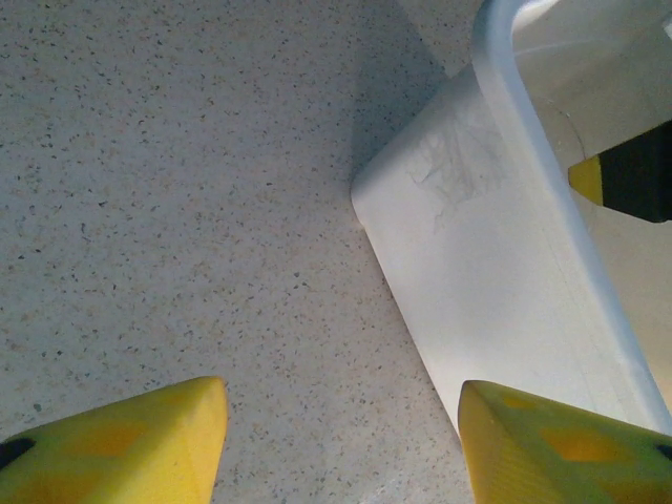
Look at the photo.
Which is farther from the spot the photo was taken from, the plastic bin at (495, 272) or the point at (464, 391)?
plastic bin at (495, 272)
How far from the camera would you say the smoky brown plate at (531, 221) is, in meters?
no smoky brown plate in view
How long would a straight line from the point at (628, 313) to the point at (559, 419) be, in meters?
0.373
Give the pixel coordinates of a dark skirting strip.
not found
Please estimate how far the point at (345, 387) lies from the point at (396, 227). [meters]
0.122
